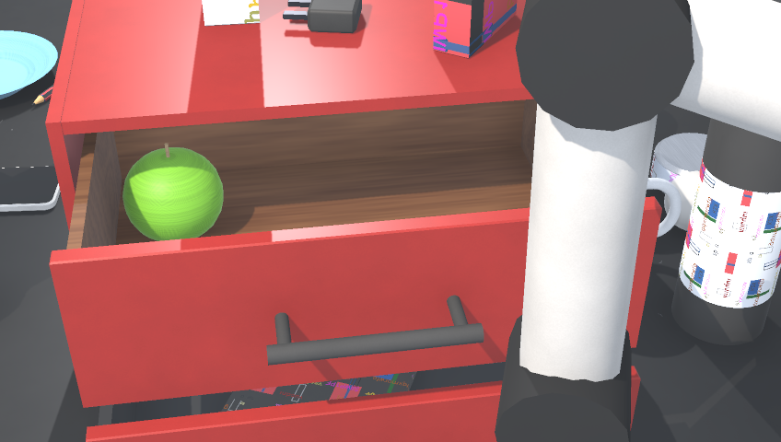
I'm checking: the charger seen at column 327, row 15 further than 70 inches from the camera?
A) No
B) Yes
A
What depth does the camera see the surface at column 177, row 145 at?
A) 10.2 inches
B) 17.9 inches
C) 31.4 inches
C
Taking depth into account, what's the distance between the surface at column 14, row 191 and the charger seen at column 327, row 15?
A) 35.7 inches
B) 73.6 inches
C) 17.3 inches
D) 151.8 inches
C
